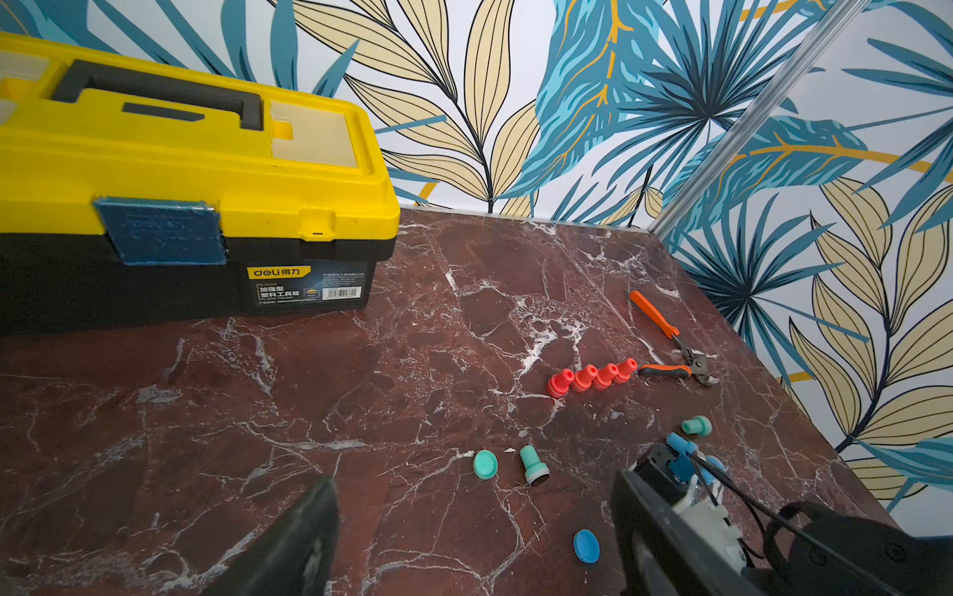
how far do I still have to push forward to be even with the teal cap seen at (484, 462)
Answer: 7.3 inches
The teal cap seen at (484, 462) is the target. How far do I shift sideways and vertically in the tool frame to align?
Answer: right 0.4 inches and down 8.9 inches
